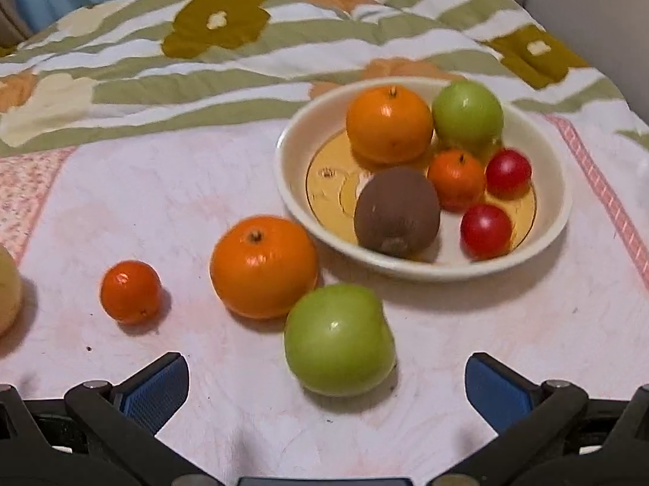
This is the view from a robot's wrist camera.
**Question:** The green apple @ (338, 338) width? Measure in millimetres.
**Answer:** 48 mm.

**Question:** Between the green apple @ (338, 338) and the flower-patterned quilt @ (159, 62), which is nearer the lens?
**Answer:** The green apple.

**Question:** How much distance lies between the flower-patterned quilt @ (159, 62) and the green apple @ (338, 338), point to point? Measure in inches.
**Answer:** 33.5 in.

